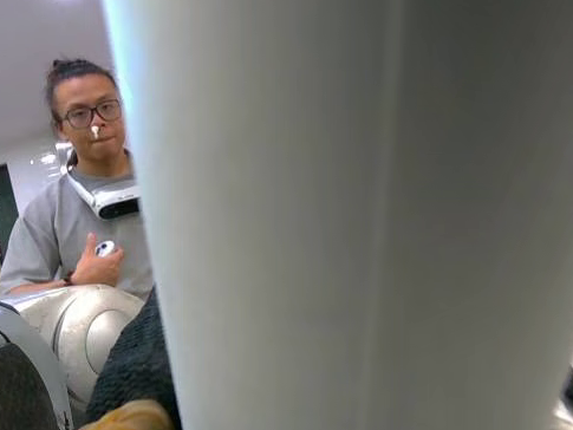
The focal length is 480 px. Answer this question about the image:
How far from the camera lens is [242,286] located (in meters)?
0.050

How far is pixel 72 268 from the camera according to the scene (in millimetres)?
1001

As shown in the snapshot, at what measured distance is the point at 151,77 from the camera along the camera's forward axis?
47 mm

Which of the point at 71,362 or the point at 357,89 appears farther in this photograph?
the point at 71,362

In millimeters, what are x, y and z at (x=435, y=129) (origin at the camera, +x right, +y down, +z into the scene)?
(13, -7, 41)

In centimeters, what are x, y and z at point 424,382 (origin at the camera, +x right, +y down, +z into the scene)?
(1.5, 1.8, 5.3)

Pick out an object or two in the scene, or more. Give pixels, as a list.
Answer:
- person (89, 214)

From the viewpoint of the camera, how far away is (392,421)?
0.055 meters

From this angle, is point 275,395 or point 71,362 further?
point 71,362

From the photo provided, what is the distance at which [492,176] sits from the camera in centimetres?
4.2

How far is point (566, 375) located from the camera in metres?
0.064

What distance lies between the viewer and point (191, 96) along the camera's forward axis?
0.146 feet

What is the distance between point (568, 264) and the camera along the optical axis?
0.050 meters

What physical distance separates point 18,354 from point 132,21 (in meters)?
0.188

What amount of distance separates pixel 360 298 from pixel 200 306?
19 millimetres

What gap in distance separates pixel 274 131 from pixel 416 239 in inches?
0.64
